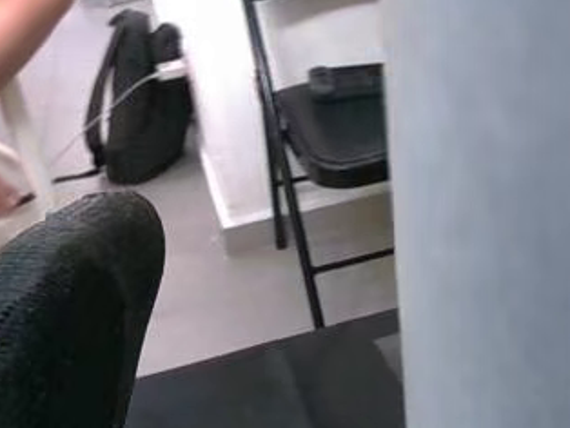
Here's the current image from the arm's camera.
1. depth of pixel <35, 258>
The z-distance from the camera to pixel <35, 258> is 2.9 in.
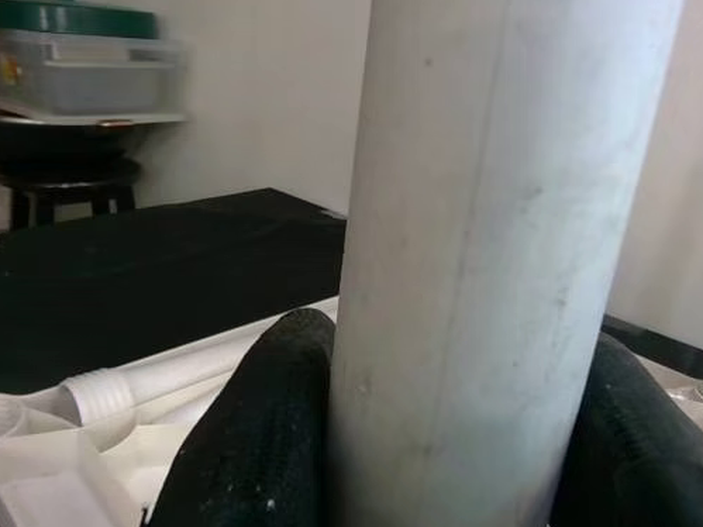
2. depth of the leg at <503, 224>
The z-distance from the camera to the leg at <503, 224> is 2.2 in.
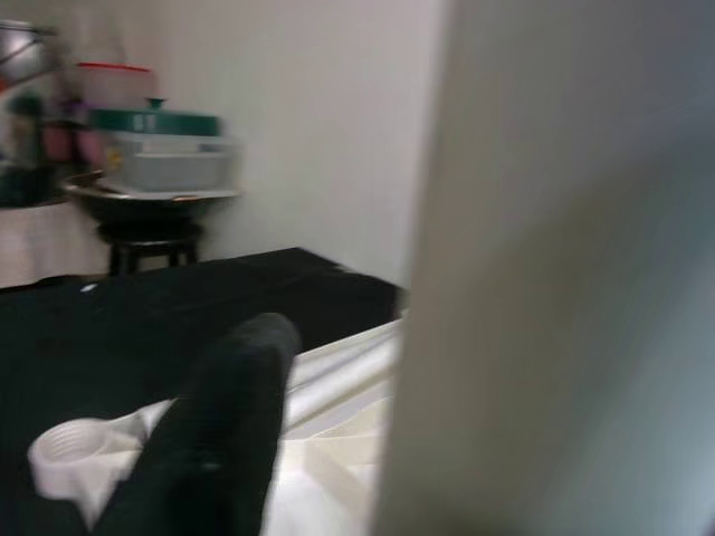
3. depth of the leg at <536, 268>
The z-distance from the camera to the leg at <536, 268> is 3.5 in.
